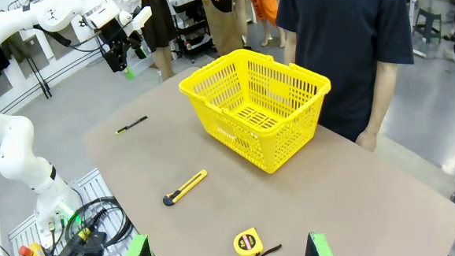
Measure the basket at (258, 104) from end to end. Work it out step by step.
Physical size ≈ 36.9 cm
Opposite edges: (208, 65), (313, 136)
Size in the image = √((313 − 208)² + (136 − 65)²) = 127 px
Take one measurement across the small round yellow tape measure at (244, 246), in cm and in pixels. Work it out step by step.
Physical size ≈ 5.8 cm
Opposite edges: (235, 251), (259, 239)
Size in the image = √((259 − 235)² + (251 − 239)²) = 27 px
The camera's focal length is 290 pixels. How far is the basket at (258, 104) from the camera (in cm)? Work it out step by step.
Distance from the camera = focal length × physical size ÷ size in the image = 290 × 36.9 ÷ 127 = 84.3 cm
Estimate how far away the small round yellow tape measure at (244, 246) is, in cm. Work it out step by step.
Distance from the camera = focal length × physical size ÷ size in the image = 290 × 5.8 ÷ 27 = 62.3 cm
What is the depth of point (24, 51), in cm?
321.4
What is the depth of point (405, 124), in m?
2.012
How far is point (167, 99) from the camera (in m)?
1.097
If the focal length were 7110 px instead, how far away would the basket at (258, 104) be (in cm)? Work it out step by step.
Distance from the camera = focal length × physical size ÷ size in the image = 7110 × 36.9 ÷ 127 = 2065.8 cm
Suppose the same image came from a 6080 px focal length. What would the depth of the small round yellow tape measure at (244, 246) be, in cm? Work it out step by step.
Distance from the camera = focal length × physical size ÷ size in the image = 6080 × 5.8 ÷ 27 = 1306.1 cm
